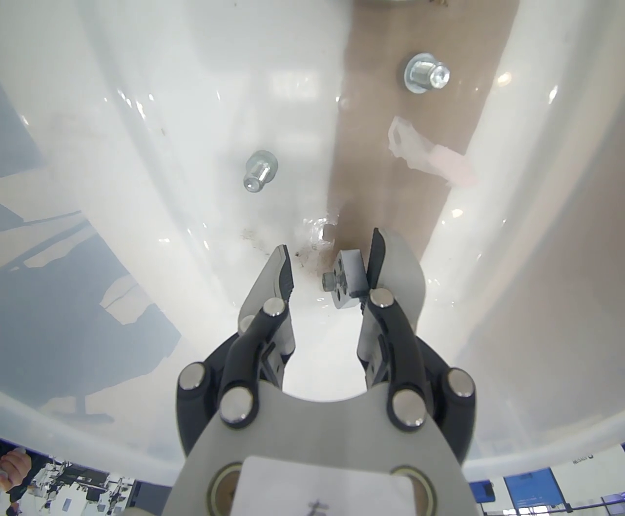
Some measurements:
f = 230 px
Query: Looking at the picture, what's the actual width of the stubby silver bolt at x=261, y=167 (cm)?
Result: 1.4 centimetres
